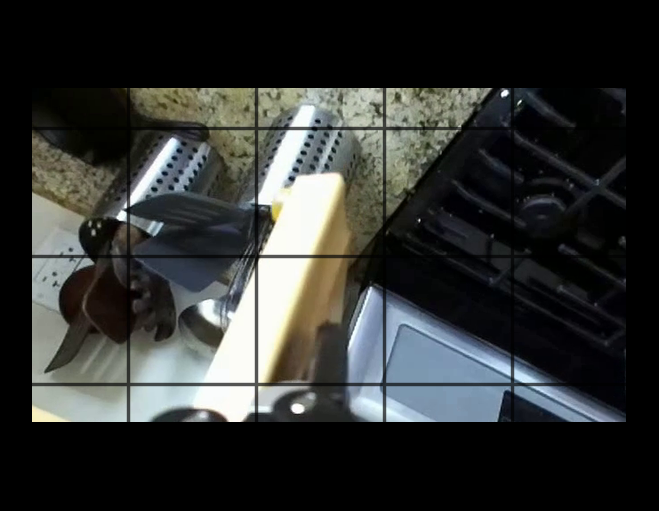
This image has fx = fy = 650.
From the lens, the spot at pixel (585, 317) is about 35.8 inches away.
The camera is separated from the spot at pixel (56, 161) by 36.0 inches.
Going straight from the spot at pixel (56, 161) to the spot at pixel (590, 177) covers 27.0 inches.
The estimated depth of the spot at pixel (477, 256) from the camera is 35.3 inches.
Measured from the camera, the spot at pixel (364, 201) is 35.1 inches away.
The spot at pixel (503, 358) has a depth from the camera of 33.3 inches.
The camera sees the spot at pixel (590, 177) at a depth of 29.2 inches.
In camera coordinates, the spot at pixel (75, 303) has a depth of 30.6 inches.
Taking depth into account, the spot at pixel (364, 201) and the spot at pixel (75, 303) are 15.1 inches apart.
